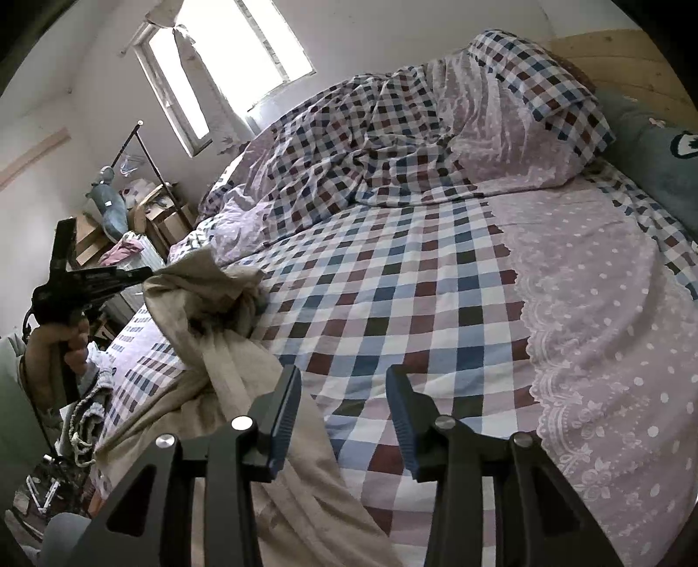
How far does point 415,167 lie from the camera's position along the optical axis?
523mm

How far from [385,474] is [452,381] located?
9.3 centimetres

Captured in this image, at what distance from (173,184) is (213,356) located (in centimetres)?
174.8

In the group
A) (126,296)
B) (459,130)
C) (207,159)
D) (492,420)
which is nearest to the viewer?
(492,420)

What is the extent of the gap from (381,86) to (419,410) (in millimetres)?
897

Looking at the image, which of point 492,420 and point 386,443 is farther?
point 386,443

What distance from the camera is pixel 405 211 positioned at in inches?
18.97

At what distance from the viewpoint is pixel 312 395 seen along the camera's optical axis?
0.25 meters

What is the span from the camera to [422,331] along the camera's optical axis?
9.96 inches

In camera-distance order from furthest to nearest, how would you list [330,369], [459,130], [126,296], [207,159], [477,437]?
[207,159] → [126,296] → [459,130] → [330,369] → [477,437]

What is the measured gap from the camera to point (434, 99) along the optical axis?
1.849ft

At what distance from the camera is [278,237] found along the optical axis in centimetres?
65.3

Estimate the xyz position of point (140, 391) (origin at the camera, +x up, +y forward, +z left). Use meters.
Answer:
(-0.158, 0.361, 0.367)

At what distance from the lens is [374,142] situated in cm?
59.3

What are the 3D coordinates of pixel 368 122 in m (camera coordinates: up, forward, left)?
(0.517, 0.643, -0.070)

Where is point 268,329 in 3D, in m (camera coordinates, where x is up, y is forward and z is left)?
(-0.035, 0.355, 0.104)

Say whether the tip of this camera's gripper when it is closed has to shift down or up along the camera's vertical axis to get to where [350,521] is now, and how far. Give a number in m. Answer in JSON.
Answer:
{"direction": "down", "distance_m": 0.096}

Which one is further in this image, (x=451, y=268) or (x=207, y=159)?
(x=207, y=159)

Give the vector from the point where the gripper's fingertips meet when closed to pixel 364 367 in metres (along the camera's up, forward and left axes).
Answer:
(-0.024, 0.122, -0.018)

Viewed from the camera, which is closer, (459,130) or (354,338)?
(354,338)

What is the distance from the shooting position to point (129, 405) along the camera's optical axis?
342mm

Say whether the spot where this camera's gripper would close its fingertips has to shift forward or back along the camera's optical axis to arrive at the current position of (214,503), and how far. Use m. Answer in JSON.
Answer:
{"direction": "back", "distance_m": 0.085}

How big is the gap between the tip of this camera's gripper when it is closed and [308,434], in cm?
8.7

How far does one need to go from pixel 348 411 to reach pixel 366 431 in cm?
3.1

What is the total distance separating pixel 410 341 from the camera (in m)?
0.25

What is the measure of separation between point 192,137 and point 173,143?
0.442 feet

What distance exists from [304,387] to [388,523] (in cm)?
16.2
